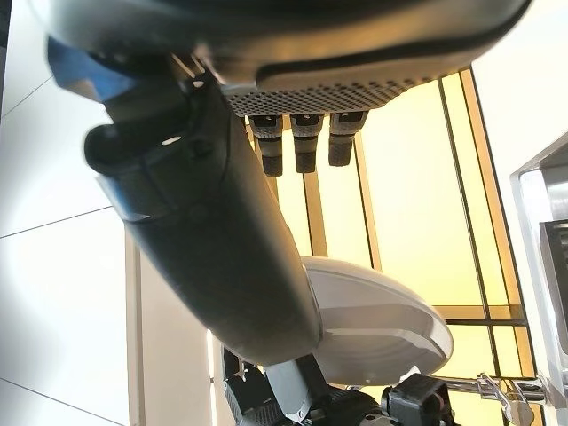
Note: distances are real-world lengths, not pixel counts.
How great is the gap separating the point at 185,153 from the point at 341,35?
35 millimetres

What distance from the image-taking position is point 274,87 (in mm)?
61

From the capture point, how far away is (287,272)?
0.09 m

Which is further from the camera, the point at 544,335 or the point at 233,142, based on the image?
the point at 544,335

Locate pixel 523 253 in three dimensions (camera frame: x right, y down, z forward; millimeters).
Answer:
(439, 58, 491)

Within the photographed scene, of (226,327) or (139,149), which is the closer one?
(139,149)

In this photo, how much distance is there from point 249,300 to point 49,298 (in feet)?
3.68

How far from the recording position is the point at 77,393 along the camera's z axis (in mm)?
789

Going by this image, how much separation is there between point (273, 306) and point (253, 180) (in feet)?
0.14

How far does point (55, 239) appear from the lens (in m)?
0.87

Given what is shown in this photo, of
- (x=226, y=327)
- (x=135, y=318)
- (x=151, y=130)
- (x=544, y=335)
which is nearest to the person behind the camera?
(x=151, y=130)

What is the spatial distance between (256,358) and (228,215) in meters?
0.06

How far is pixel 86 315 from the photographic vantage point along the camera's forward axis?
2.569 ft

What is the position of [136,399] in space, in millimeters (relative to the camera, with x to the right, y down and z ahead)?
(-373, 452, 680)

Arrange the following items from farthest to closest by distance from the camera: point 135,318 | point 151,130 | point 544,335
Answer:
1. point 135,318
2. point 544,335
3. point 151,130

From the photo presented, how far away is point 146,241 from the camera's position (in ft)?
0.20

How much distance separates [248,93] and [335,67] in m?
0.02

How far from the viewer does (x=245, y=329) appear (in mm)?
85

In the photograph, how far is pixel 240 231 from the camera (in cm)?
6.7

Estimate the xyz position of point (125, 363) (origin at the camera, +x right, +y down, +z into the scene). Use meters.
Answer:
(-0.411, 0.369, 0.699)

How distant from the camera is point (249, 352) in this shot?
0.308ft

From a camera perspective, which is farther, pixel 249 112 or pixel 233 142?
pixel 249 112

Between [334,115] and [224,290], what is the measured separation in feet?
0.33
